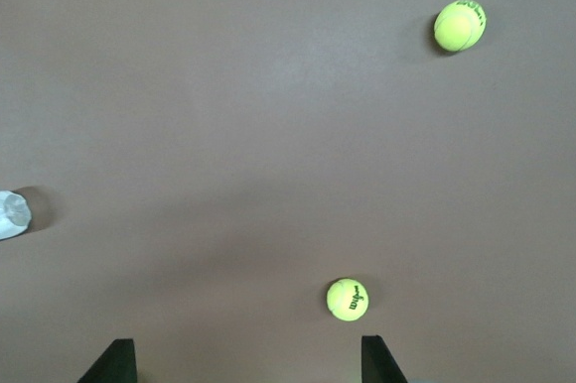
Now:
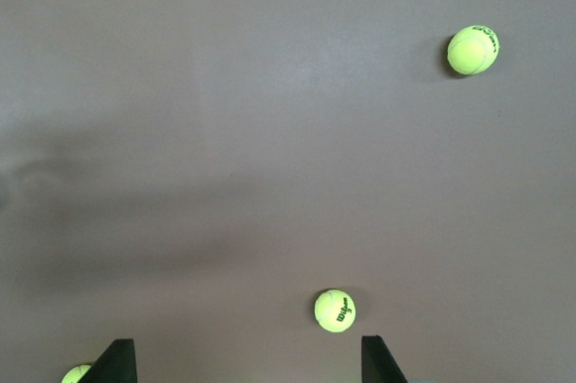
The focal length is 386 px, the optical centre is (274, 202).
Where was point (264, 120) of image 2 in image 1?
[259, 118]
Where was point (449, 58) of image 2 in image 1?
[436, 36]
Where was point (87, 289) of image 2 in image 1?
[105, 298]
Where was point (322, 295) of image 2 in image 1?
[333, 285]
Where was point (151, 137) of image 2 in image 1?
[151, 145]
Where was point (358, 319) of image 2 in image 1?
[371, 306]
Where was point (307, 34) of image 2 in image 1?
[292, 28]
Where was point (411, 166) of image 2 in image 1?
[410, 148]
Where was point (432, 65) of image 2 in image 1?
[420, 46]
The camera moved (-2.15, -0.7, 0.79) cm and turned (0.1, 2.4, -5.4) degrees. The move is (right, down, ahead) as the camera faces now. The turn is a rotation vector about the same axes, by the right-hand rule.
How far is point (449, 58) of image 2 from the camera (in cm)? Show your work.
Same point in image 1: (436, 36)
Lens distortion: small
With the camera's turn undone = (436, 36) rotated by (-0.1, -2.4, 5.4) degrees = (432, 55)
Parallax in x = 432 - 449 = -17 px
Pixels from centre = 432 - 274 = 158 px
Depth = (focal length * move right - pixels from centre * move ahead) / parallax = (386 * (-2.15) - 158 * 0.79) / (-17) = (-829.9 - 124.82) / (-17) = -954.72 / (-17) = 56.2 cm
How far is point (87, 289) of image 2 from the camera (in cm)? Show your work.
Same point in image 1: (105, 298)
Lens distortion: small
With the camera's turn undone = (105, 298) rotated by (-0.1, -2.4, 5.4) degrees = (77, 283)
Parallax in x = 77 - 87 = -10 px
Pixels from centre = 77 - 274 = -197 px
Depth = (focal length * move right - pixels from centre * move ahead) / parallax = (386 * (-2.15) - (-197) * 0.79) / (-10) = (-829.9 - (-155.63)) / (-10) = -674.27 / (-10) = 67.4 cm
